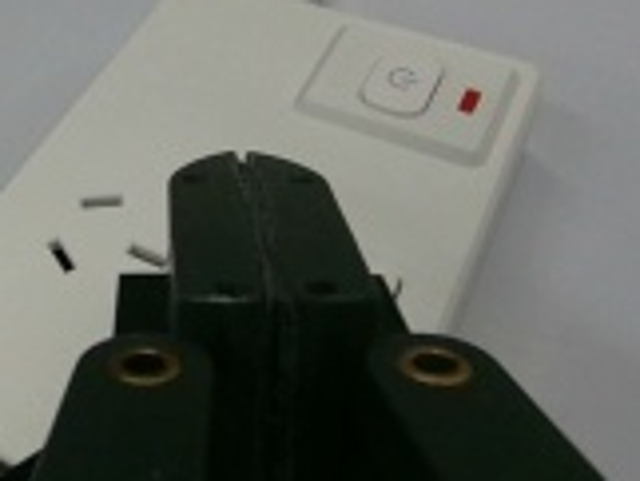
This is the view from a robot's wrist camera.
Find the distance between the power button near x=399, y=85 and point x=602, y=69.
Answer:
About 68mm
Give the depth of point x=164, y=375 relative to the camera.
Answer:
About 69mm
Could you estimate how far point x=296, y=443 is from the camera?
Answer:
About 79mm
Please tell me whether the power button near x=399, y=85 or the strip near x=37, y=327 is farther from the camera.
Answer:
The power button
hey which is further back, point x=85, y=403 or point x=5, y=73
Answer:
Point x=5, y=73
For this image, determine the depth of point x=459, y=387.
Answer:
About 71mm
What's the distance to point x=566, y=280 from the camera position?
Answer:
About 185mm
